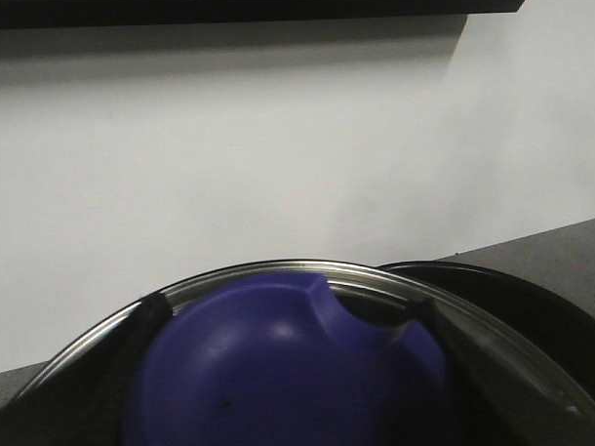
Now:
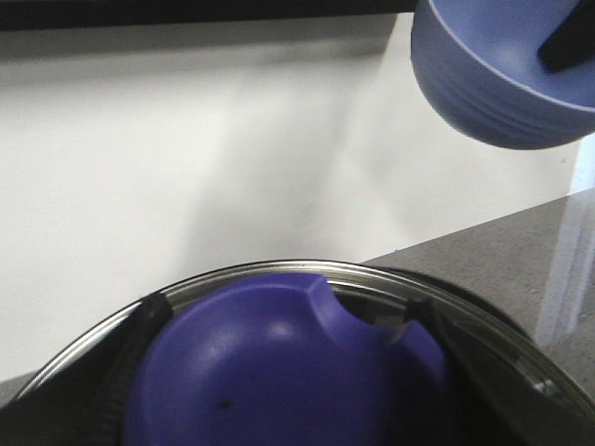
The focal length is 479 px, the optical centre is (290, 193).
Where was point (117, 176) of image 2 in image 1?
[191, 167]
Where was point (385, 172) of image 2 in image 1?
[448, 173]
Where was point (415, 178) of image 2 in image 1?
[478, 180]
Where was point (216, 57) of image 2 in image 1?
[288, 54]
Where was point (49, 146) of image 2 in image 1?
[132, 137]
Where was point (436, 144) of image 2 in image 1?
[502, 147]
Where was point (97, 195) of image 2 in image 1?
[171, 185]
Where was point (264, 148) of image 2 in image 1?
[329, 145]
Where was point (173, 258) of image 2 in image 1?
[237, 249]
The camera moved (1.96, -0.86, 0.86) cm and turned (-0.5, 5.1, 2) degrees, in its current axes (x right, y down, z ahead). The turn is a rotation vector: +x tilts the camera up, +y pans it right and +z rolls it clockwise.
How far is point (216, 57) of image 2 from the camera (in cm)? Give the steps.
Match in image 1: (288, 54)
Lens distortion: small
With the camera's turn undone = (288, 54) rotated by (0.5, -5.1, -2) degrees = (240, 50)
Disparity in x = 240 - 216 = 24 px
Pixels from centre = 240 - 290 = -50 px
Depth = (focal length * move right - pixels from centre * move ahead) / disparity = (479 * 1.96 - (-50) * 0.86) / 24 = (938.84 - (-43)) / 24 = 981.84 / 24 = 40.9 cm
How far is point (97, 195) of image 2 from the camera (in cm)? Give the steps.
Match in image 1: (171, 185)
Lens distortion: small
With the camera's turn undone = (171, 185) rotated by (0.5, -5.1, -2) degrees = (124, 186)
Disparity in x = 124 - 97 = 27 px
Pixels from centre = 124 - 290 = -166 px
Depth = (focal length * move right - pixels from centre * move ahead) / disparity = (479 * 1.96 - (-166) * 0.86) / 27 = (938.84 - (-142.76)) / 27 = 1081.6 / 27 = 40.1 cm
